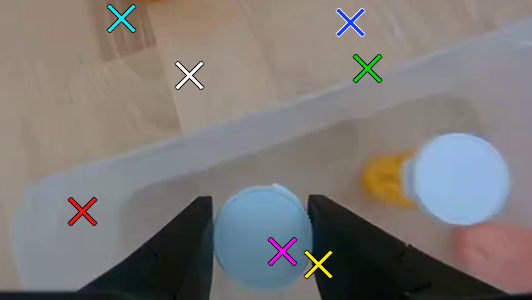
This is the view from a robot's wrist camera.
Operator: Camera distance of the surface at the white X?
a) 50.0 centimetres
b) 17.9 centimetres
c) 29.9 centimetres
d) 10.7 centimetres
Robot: b
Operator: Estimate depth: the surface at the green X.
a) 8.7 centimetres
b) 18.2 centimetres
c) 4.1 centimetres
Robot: b
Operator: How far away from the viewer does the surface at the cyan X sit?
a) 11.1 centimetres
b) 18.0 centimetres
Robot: b
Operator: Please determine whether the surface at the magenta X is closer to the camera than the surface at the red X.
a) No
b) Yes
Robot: b
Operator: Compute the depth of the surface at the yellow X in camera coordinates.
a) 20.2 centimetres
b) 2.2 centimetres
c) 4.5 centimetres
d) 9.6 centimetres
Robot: d
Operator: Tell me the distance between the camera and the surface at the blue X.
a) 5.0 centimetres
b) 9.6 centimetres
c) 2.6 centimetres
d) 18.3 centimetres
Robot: d
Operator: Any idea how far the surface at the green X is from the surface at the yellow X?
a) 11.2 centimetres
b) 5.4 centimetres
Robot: a
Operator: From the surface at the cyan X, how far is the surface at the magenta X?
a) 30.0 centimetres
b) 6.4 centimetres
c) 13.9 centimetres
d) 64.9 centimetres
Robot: c
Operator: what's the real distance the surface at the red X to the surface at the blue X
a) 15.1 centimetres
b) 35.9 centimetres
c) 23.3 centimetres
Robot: a
